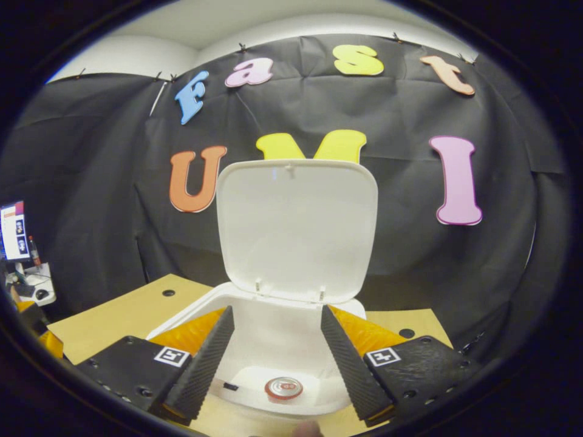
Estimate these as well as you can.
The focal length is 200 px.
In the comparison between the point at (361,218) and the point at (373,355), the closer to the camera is the point at (373,355).
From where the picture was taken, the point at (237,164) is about 22 cm away.
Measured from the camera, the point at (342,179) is 20 cm away.
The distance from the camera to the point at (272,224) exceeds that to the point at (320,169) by 3 cm.
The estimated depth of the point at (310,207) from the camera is 21 cm.
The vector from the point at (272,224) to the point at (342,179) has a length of 10 cm.
